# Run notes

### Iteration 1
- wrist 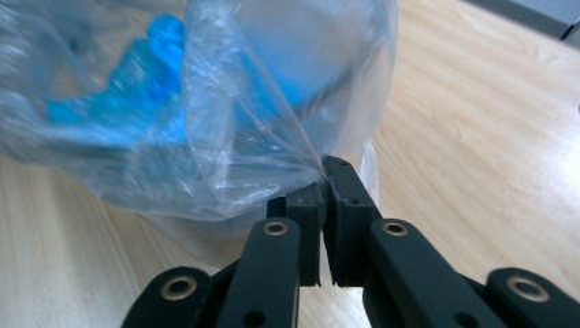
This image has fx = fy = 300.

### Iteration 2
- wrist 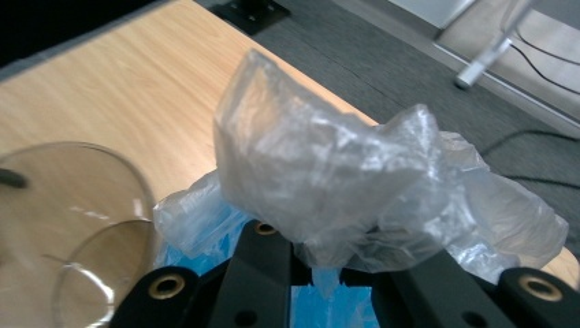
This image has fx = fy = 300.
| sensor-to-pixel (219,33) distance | 56.5 cm. |
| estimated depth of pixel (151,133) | 43.9 cm. |
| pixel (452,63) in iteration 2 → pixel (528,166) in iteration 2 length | 62.9 cm. |
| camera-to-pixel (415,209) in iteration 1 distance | 23.9 cm. |
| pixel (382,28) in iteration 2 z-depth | 165.1 cm. |
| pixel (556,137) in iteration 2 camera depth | 132.7 cm. |
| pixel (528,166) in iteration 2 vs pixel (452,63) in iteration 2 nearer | Pixel (528,166) in iteration 2. |
